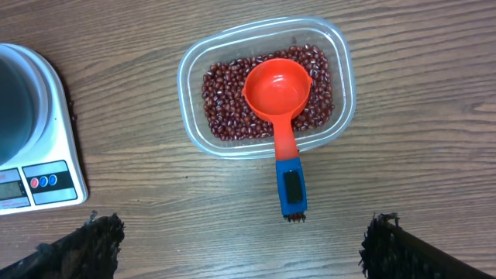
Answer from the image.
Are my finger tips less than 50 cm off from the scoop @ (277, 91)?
yes
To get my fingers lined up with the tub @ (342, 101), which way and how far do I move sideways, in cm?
8.6 to the right
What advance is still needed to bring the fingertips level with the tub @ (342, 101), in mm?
151
